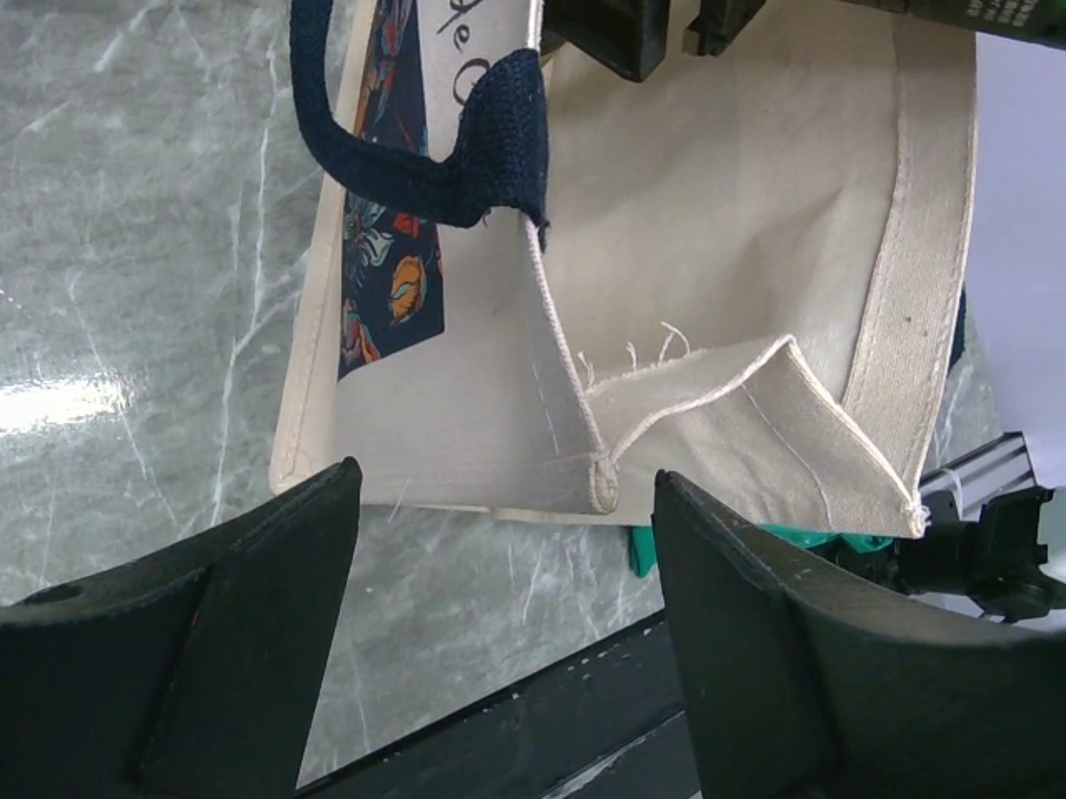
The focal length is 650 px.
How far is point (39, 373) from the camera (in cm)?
28.7
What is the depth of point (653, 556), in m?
0.43
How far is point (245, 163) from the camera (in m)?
0.34
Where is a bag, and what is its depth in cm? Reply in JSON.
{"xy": [723, 303], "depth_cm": 30.0}
